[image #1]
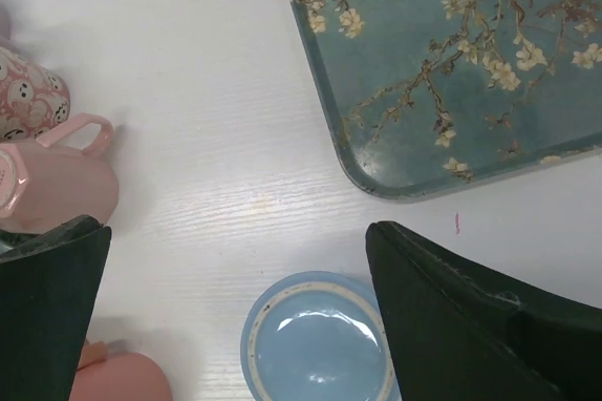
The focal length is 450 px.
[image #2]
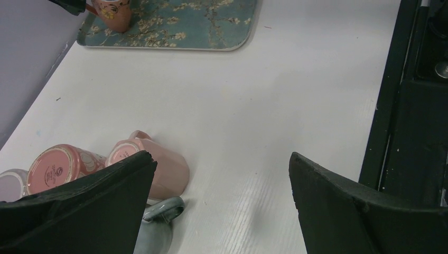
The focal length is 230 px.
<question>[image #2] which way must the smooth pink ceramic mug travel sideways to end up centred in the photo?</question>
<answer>right</answer>
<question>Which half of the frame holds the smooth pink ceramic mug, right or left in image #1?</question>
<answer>left</answer>
